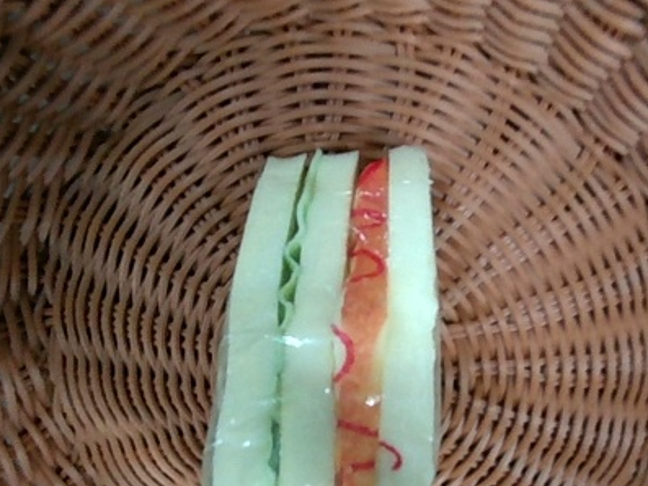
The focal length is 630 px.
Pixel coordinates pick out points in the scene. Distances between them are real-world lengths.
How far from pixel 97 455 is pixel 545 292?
0.170 metres

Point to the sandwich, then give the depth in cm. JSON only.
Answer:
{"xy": [327, 374], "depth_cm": 14.0}

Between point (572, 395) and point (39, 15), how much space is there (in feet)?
0.628

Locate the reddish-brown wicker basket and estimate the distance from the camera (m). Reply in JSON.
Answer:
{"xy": [629, 211], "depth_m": 0.190}

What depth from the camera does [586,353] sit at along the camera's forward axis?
0.199m

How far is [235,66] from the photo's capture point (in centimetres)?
20.6

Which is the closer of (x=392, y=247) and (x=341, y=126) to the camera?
(x=392, y=247)

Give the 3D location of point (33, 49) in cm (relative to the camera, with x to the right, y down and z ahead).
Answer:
(-7.8, -5.2, 18.6)

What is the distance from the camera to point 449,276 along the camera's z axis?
0.667 feet

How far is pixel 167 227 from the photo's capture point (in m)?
0.217

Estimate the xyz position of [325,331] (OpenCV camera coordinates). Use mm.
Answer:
(1, 20, 145)

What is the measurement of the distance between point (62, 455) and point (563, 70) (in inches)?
8.51

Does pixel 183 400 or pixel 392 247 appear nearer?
pixel 392 247

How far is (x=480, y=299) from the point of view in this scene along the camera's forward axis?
201mm

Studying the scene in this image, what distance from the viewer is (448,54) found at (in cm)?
19.3

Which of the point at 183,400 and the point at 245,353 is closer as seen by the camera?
the point at 245,353

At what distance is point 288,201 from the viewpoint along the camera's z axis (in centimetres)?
17.3

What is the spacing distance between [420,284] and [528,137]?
7.0cm

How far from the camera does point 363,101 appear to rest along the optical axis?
0.200 meters
